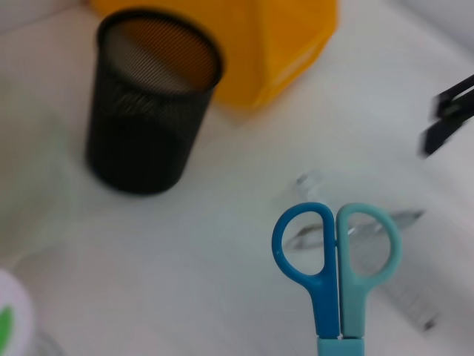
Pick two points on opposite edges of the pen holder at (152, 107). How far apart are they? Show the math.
Physical span ≈ 7.5 cm
Edges: (93, 97), (206, 108)
Span in the image = √((206 − 93)² + (108 − 97)²) = 114 px
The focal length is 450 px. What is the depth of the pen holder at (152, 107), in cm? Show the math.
Depth = focal length × physical span ÷ span in the image = 450 × 7.5 ÷ 114 = 29.6 cm
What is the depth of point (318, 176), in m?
0.423
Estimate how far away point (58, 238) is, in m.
0.303
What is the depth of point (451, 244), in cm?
42.4
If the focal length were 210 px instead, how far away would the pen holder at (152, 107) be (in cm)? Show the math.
Depth = focal length × physical span ÷ span in the image = 210 × 7.5 ÷ 114 = 13.8 cm
